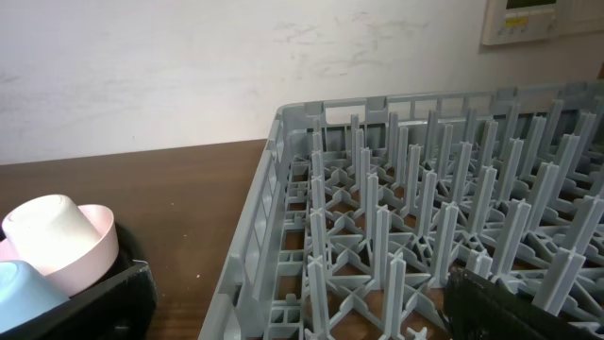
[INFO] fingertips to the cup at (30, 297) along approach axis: 0.10 metres
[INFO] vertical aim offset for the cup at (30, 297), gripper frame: 0.12 metres down
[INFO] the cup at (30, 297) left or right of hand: Left
